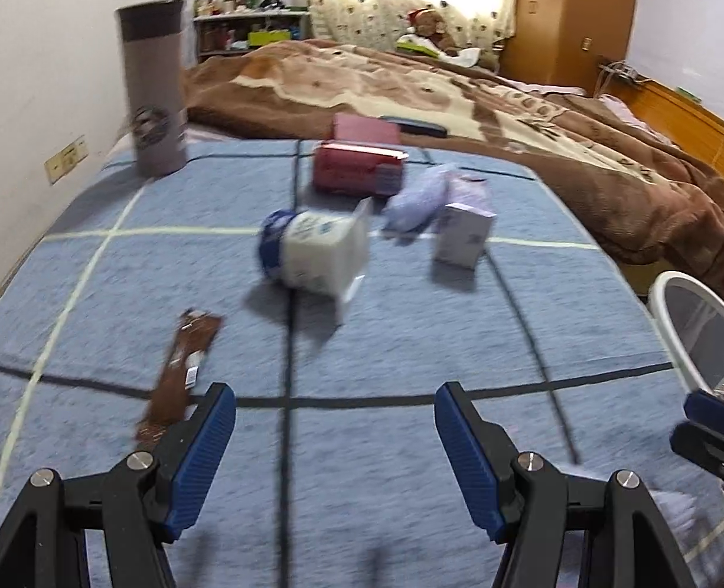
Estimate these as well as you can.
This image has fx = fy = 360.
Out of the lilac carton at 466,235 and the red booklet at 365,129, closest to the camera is the lilac carton.
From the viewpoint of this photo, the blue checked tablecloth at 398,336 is 9 inches away.
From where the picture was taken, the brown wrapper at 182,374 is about 7 inches away.
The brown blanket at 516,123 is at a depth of 32 inches.
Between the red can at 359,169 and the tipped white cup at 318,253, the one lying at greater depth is the red can.
